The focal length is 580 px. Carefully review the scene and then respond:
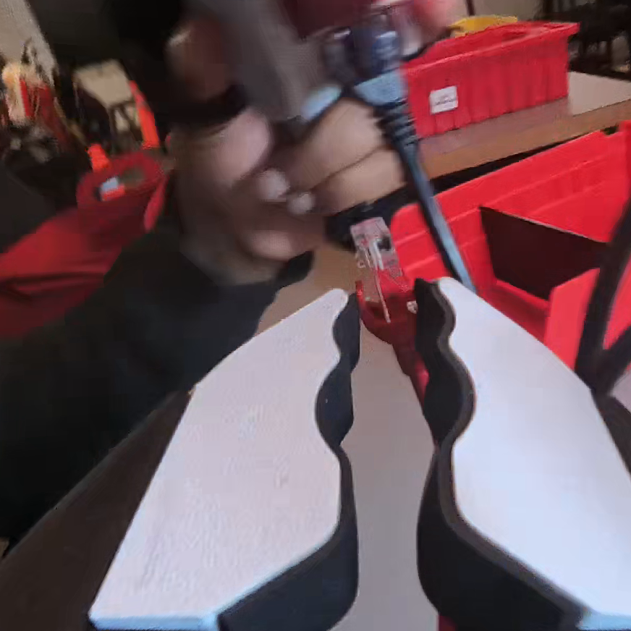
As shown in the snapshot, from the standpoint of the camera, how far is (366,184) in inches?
8.10

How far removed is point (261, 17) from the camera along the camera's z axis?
0.145 meters

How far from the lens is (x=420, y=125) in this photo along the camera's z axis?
0.888 meters

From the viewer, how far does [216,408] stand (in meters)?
0.095

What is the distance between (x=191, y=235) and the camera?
0.271m

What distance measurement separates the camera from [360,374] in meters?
0.488

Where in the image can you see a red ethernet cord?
(380, 286)

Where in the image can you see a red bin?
[603, 211]
